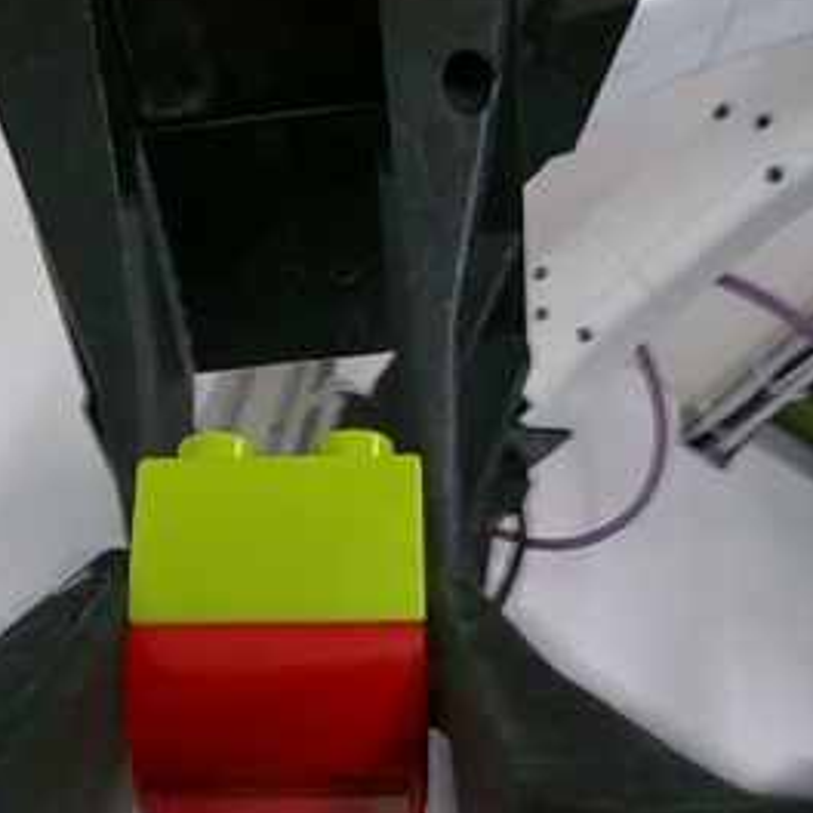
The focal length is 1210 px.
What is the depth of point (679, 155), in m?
0.506
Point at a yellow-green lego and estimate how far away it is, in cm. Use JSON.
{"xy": [244, 537], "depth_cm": 13.1}
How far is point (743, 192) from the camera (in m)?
0.487
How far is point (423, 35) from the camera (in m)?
0.167
